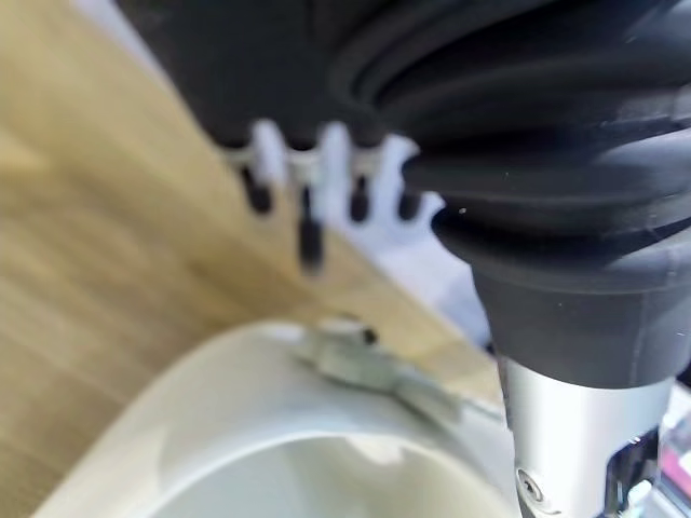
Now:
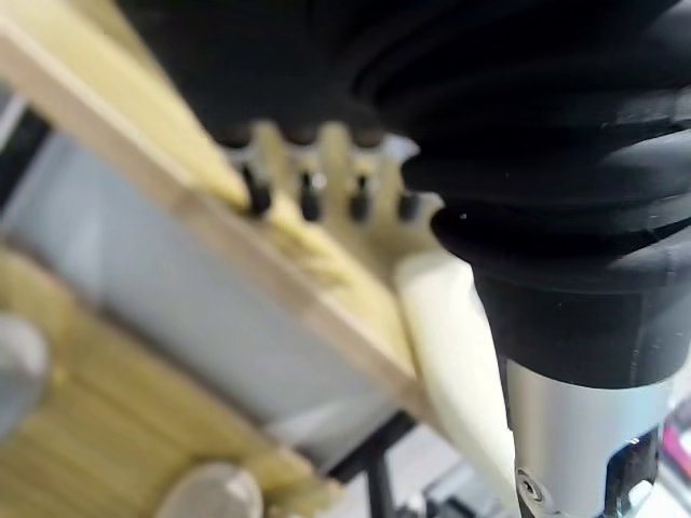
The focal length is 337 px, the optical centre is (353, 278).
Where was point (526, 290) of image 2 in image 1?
on the gripper
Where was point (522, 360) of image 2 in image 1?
on the gripper
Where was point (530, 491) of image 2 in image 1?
on the gripper
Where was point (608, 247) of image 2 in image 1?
on the gripper
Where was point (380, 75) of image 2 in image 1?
on the gripper
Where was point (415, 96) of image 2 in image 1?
on the gripper
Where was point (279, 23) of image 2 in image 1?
on the gripper
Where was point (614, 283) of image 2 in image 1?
on the gripper
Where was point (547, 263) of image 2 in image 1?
on the gripper
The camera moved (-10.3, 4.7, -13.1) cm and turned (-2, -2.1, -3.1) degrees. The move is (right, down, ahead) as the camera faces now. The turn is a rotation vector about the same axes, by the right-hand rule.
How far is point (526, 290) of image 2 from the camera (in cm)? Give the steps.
Match in image 1: it moves with the camera, so can't triangulate
Estimated depth ~ 7.9 cm
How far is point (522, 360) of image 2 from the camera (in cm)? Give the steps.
Match in image 1: it moves with the camera, so can't triangulate
Estimated depth ~ 9.1 cm
